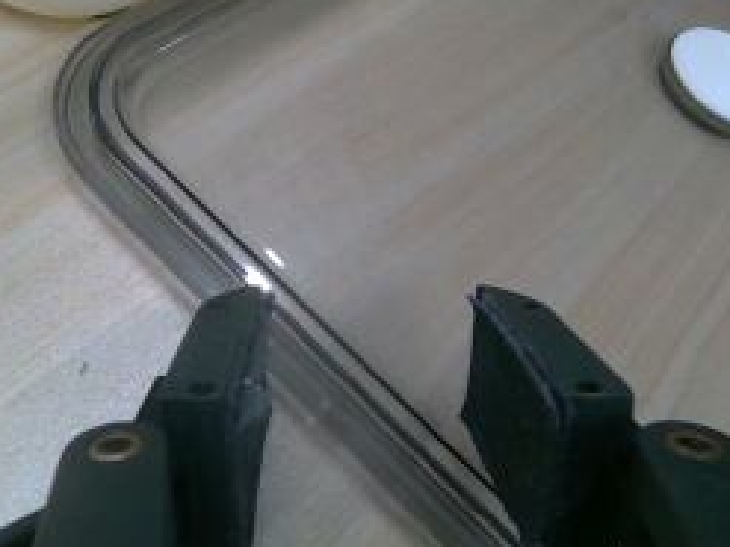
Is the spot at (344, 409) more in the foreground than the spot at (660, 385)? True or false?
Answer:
true
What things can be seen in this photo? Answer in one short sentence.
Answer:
A dark two-jawed gripper, a clear item with a rounded corner and rim, a round white-topped object and part of a cream-coloured object are in view on a pale wood-grain surface.
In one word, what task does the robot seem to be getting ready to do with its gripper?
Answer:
Grasping
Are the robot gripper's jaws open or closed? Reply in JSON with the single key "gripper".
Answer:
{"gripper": "open"}
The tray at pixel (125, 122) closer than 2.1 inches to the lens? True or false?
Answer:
false
